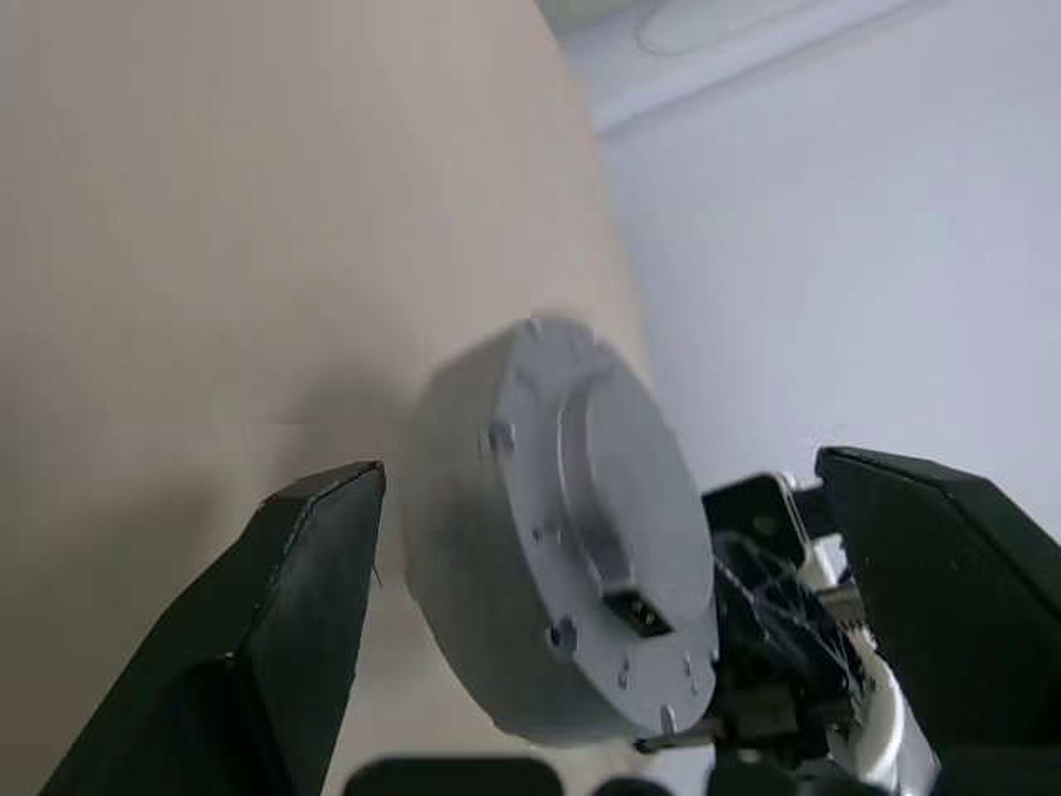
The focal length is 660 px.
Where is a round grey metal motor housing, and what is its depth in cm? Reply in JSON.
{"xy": [557, 543], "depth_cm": 11.2}
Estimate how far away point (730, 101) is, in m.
0.925
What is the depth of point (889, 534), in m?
0.086
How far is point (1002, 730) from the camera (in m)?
0.065
